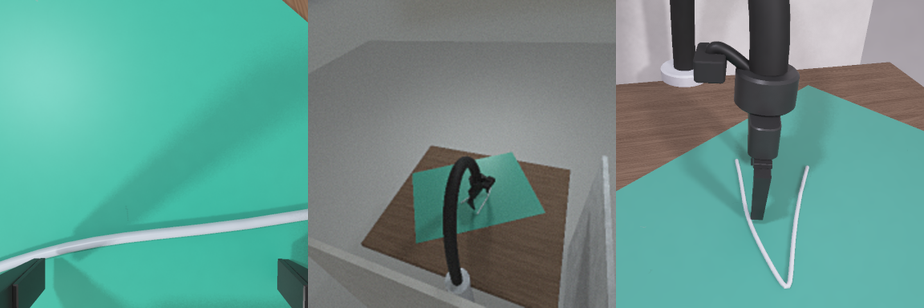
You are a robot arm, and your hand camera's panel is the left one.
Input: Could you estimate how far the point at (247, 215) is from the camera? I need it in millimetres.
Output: 157 millimetres
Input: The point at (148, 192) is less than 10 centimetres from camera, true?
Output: no
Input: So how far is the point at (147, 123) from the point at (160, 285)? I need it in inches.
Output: 3.0 inches
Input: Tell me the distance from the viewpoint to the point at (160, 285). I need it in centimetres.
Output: 16.0 centimetres
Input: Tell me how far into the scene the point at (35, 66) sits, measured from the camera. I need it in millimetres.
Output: 164 millimetres
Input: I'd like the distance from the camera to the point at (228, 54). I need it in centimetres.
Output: 15.7 centimetres
